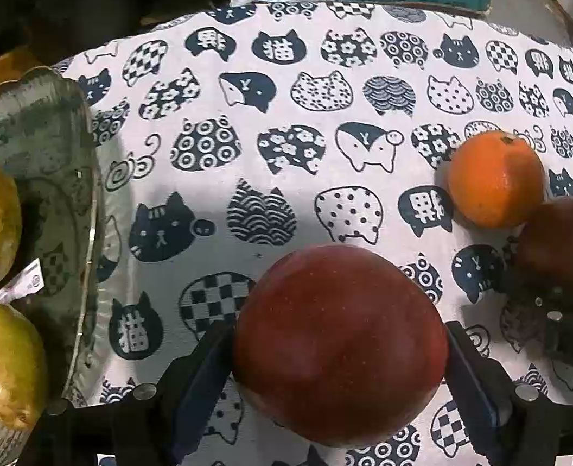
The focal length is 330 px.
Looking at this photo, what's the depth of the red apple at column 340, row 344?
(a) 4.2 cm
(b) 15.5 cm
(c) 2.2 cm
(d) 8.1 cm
d
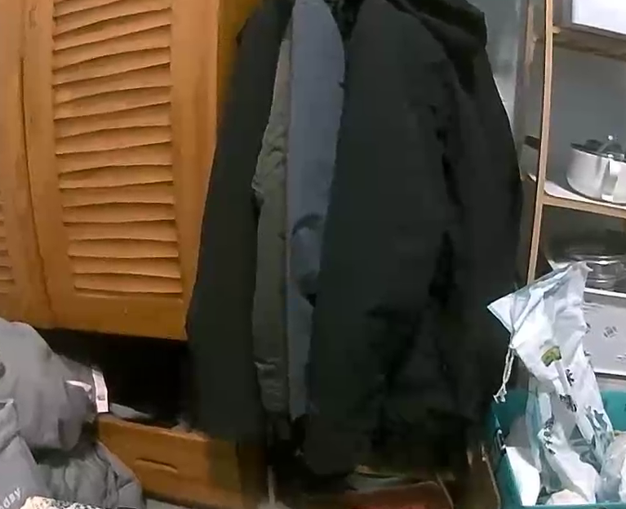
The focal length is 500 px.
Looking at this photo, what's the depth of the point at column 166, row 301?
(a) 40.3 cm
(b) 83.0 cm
b
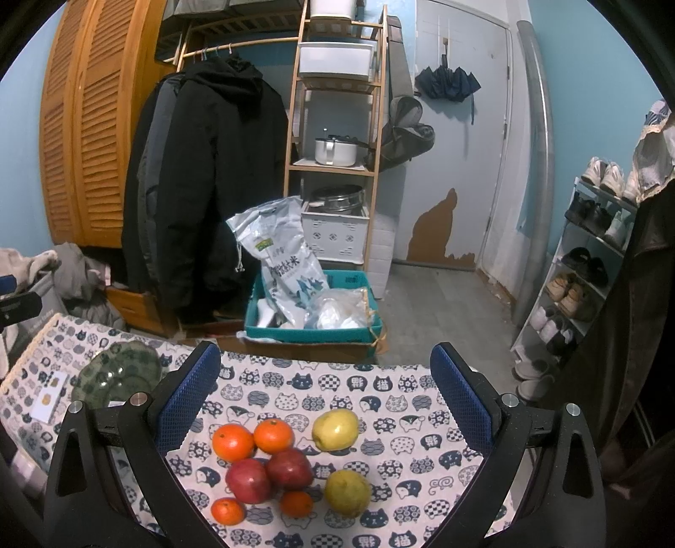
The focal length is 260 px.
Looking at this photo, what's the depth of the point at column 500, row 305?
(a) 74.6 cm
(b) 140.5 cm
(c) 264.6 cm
b
